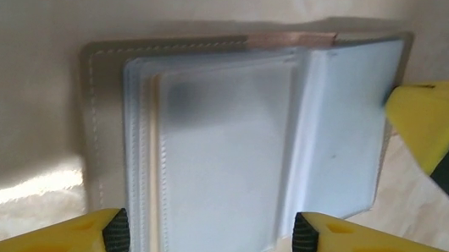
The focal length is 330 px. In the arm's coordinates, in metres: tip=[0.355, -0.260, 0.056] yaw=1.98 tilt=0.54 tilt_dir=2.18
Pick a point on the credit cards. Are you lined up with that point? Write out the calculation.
Credit cards: pixel (153, 179)
Going straight down, the gripper lands at: (173, 181)
Error right in the image ≈ -0.006 m
Error up in the image ≈ 0.001 m
Image right, in the arm's axes = (cos(yaw), sin(yaw)) = (cos(1.98), sin(1.98)) = (-0.398, 0.917)
Image up, in the arm's axes = (-sin(yaw), cos(yaw)) = (-0.917, -0.398)
Move = error right × image right + error up × image up = -0.006 × (-0.398, 0.917) + 0.001 × (-0.917, -0.398) = (0.001, -0.006) m
Target = tip + move = (0.355, -0.260) + (0.001, -0.006) = (0.356, -0.266) m
Length of the move = √(0.001² + (-0.006)²) = 0.006 m
Lined up (within 0.02 m)? 0.006 < 0.02, so yes
